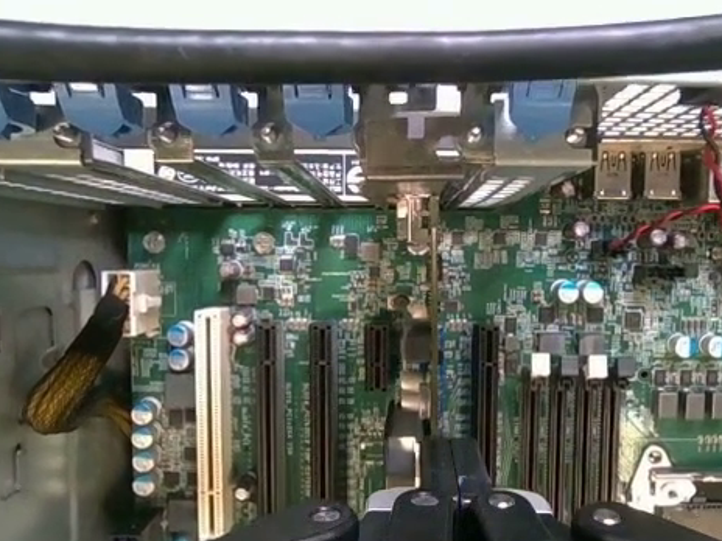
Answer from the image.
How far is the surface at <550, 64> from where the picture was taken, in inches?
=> That's 3.1 in.
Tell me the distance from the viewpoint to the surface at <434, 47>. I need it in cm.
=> Around 7.9 cm.
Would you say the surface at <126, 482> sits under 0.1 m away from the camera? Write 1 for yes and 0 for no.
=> 0
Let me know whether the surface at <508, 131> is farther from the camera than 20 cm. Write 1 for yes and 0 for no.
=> 0
